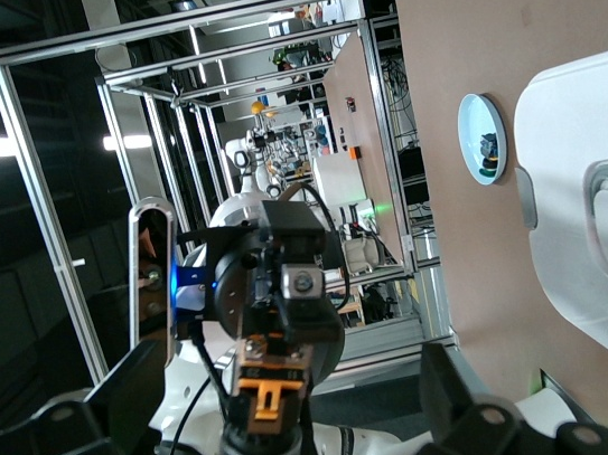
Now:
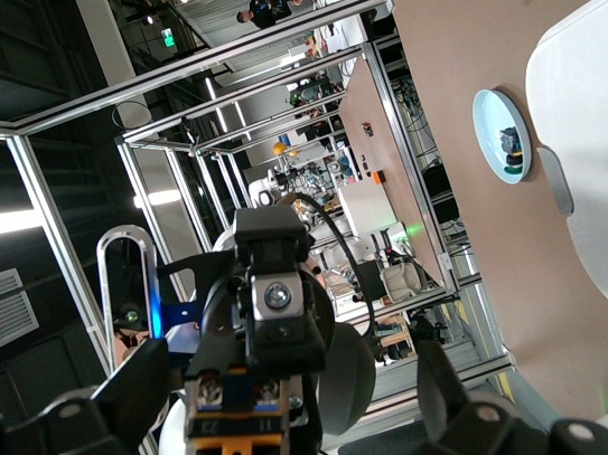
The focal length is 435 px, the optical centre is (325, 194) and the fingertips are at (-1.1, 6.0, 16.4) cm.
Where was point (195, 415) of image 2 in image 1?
[243, 363]
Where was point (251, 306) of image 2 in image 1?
[279, 286]
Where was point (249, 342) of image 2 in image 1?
[285, 315]
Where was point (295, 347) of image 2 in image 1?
[318, 322]
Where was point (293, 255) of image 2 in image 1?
[314, 249]
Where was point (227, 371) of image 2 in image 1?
[267, 334]
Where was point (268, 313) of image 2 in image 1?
[295, 294]
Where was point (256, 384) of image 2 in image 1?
[288, 346]
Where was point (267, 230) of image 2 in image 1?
[296, 229]
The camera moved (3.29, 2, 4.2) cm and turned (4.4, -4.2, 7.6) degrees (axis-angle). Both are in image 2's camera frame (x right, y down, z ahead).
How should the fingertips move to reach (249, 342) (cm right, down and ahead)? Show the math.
Match in image 1: (285, 315)
Lens distortion: small
With the camera's turn undone = (285, 315) rotated by (-4.4, 4.2, -7.6) degrees = (335, 354)
Disparity in x = 335 − 249 = 86 px
Pixels from centre = 335 − 325 = 10 px
Depth = (focal length × move right − pixels from centre × move ahead) / disparity = (435 × 3.29 − 10 × 4.2) / 86 = (1431.15 − 42) / 86 = 1389.15 / 86 = 16.2 cm
Right of the camera = (x − centre x) × depth / focal length = (249 − 325) × 16.2 / 435 = -2.8 cm
Down from the camera = (y − centre y) × depth / focal length = (342 − 194) × 16.2 / 435 = 5.5 cm
From the fingertips = (right, down, depth) − fingertips = (-2.8, 5.5, 16.2) − (-1.1, 6.0, 16.4) = (-1.7, -0.5, -0.2) cm
Between the fingers? yes
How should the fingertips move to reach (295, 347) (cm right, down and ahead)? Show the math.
Match in image 1: (318, 322)
Lens distortion: small
With the camera's turn undone = (318, 322) rotated by (-4.4, 4.2, -7.6) degrees = (370, 357)
Disparity in x = 370 − 295 = 75 px
Pixels from centre = 370 − 325 = 45 px
Depth = (focal length × move right − pixels from centre × move ahead) / disparity = (435 × 3.29 − 45 × 4.2) / 75 = (1431.15 − 189) / 75 = 1242.15 / 75 = 16.6 cm
Right of the camera = (x − centre x) × depth / focal length = (295 − 325) × 16.6 / 435 = -1.1 cm
Down from the camera = (y − centre y) × depth / focal length = (347 − 194) × 16.6 / 435 = 5.8 cm
From the fingertips = (right, down, depth) − fingertips = (-1.1, 5.8, 16.6) − (-1.1, 6.0, 16.4) = (0.0, -0.2, 0.2) cm
Between the fingers? yes
